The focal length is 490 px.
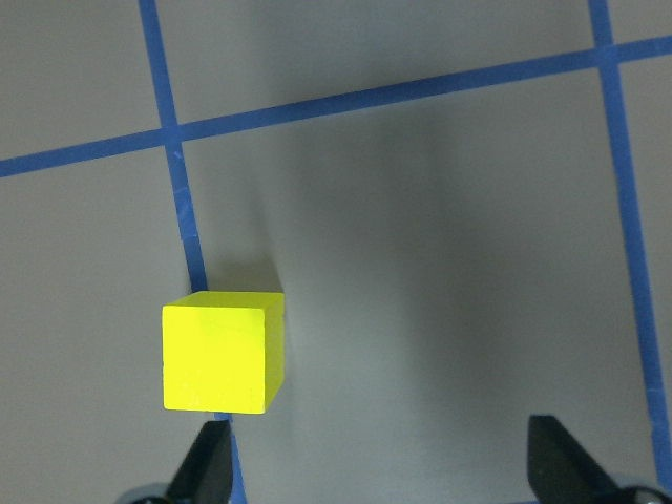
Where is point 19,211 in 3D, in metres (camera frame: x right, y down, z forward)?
(-0.187, -0.025, 0.284)

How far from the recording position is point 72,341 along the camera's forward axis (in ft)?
0.939

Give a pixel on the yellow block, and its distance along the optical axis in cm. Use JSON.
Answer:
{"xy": [223, 353], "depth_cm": 22.8}

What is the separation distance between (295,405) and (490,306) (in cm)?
12.3

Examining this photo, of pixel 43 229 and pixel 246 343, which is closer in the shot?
pixel 246 343

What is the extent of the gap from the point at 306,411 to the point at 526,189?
17.3cm

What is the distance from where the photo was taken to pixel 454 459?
27.2cm

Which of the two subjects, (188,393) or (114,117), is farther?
(114,117)

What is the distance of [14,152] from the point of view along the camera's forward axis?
28.2 cm

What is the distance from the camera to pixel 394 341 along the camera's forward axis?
27.1 cm

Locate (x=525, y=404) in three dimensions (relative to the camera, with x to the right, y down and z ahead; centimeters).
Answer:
(10.2, 8.3, 26.7)

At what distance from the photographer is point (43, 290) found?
0.286 meters

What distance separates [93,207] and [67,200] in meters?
0.016

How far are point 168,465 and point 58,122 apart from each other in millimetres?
209

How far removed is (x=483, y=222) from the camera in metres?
0.263

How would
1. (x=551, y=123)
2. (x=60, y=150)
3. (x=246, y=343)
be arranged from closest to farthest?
1. (x=246, y=343)
2. (x=551, y=123)
3. (x=60, y=150)

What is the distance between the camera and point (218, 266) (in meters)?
0.277

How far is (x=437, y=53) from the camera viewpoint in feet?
0.853
